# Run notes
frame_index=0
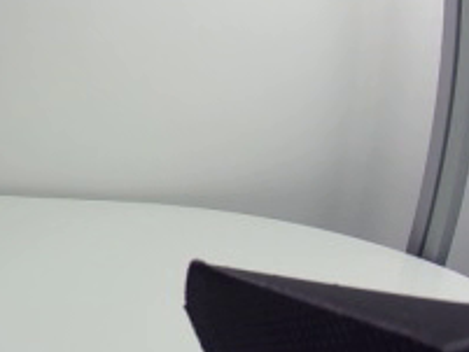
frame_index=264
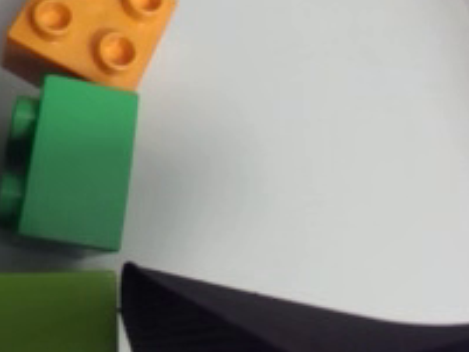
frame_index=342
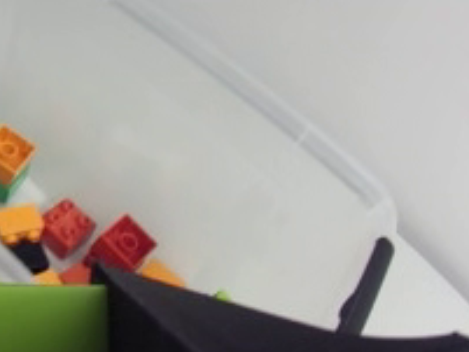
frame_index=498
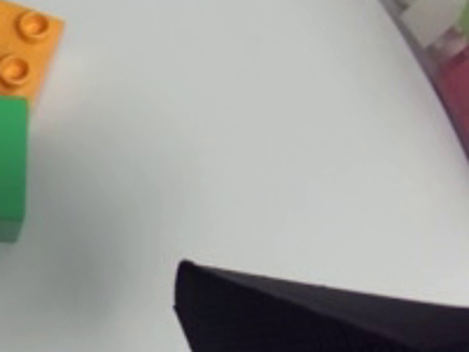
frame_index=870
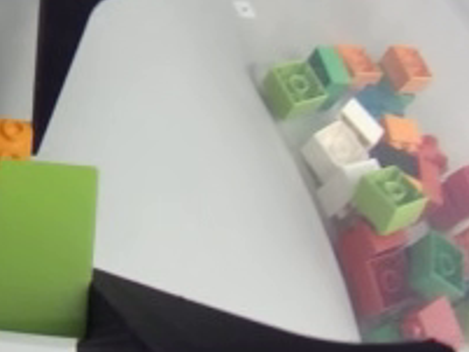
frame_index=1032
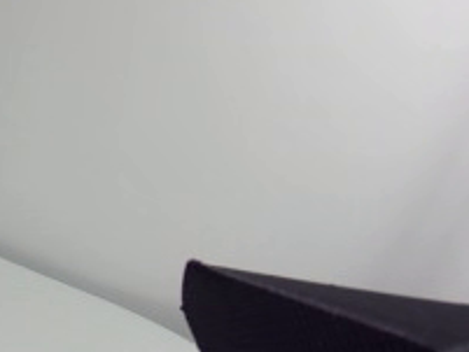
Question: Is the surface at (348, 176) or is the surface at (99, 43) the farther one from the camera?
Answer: the surface at (348, 176)

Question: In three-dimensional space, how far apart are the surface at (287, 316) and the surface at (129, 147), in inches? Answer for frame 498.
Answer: 4.0 inches

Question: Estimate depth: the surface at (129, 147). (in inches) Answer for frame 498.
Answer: 6.5 inches

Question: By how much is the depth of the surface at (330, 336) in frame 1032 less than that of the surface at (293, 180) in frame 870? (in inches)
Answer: 10.8 inches

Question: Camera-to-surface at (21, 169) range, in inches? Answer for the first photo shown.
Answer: 29.5 inches

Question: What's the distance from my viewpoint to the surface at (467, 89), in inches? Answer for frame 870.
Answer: 8.4 inches

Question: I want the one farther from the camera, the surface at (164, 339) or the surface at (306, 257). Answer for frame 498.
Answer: the surface at (306, 257)

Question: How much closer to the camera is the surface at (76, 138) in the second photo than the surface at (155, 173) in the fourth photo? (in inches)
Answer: 2.8 inches

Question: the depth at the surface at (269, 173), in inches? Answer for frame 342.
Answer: 12.1 inches

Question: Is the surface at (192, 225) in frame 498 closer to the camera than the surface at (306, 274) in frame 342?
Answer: yes

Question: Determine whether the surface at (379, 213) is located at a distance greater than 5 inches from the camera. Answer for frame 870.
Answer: yes

